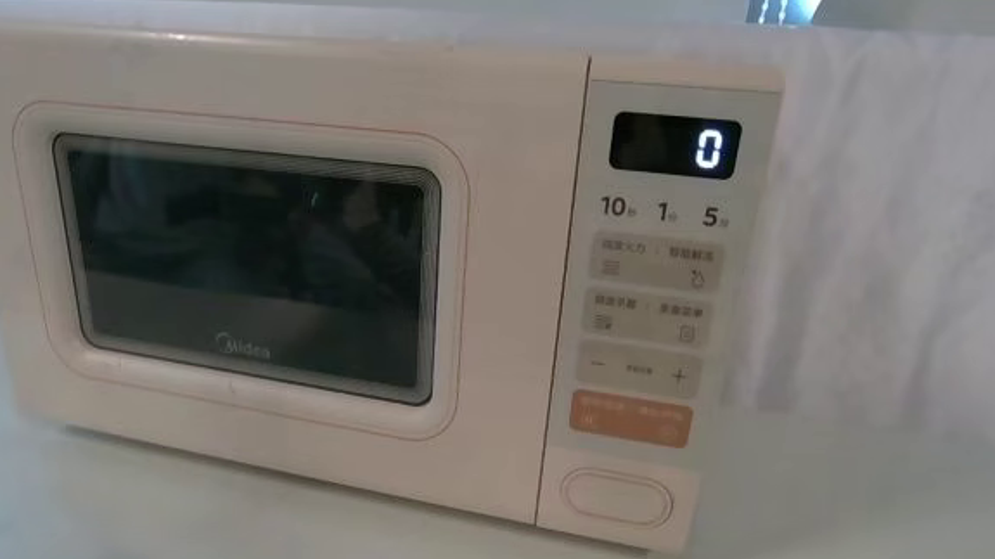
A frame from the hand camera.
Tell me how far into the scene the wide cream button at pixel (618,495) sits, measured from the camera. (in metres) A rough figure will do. roughly 0.35 m
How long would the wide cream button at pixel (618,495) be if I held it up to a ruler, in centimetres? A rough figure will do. roughly 6 cm
